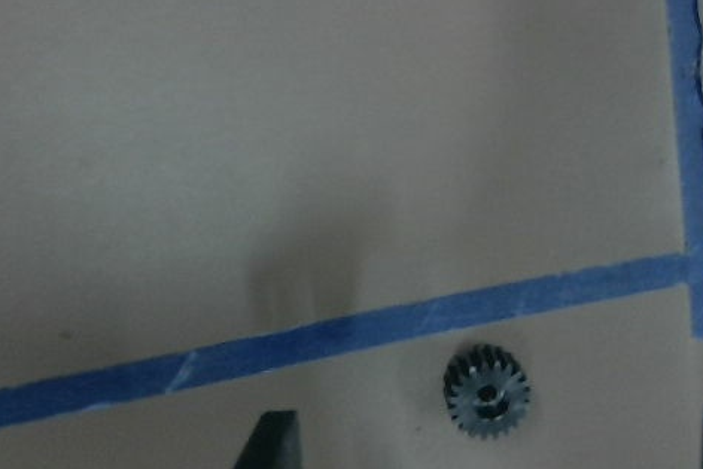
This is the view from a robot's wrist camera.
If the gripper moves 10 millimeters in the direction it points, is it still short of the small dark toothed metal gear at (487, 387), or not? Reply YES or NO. YES.
